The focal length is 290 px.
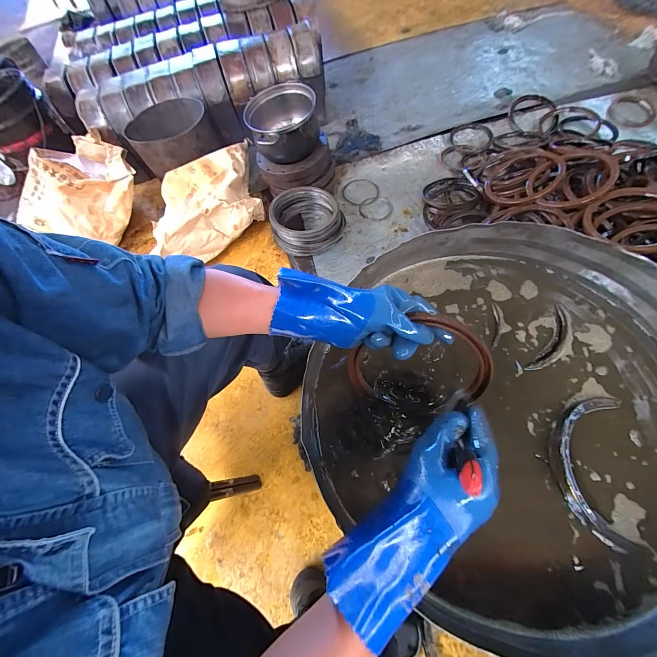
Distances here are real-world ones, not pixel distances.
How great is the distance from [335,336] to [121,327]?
219 millimetres

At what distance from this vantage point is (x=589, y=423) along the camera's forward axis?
430 millimetres

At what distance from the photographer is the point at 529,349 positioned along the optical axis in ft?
1.592

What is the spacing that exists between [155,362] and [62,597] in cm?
26.1

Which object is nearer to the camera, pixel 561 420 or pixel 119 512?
pixel 119 512

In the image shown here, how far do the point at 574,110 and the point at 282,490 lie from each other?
5.554ft

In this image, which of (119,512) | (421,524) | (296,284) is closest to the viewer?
(119,512)

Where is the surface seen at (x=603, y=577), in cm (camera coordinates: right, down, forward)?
(33.5, 30.4, 35.7)

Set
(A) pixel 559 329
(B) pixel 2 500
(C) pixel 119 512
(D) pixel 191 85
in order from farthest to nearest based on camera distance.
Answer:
1. (D) pixel 191 85
2. (A) pixel 559 329
3. (C) pixel 119 512
4. (B) pixel 2 500

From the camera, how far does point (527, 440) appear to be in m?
0.431

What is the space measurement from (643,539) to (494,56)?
78.97 inches

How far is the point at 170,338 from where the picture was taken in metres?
0.335

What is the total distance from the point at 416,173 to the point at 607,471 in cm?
101.1

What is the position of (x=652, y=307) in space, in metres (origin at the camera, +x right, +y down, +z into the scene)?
(0.511, -0.033, 0.462)

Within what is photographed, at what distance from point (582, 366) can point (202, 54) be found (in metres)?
1.629

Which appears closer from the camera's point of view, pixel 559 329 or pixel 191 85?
pixel 559 329

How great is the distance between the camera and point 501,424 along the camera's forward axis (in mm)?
439

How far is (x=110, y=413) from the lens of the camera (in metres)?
0.268

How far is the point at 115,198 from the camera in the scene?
100.4cm

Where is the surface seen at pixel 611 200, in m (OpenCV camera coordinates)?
(0.760, -0.345, 0.786)

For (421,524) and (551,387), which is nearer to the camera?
(421,524)

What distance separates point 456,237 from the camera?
0.522 m

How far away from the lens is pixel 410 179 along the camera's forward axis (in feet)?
3.479
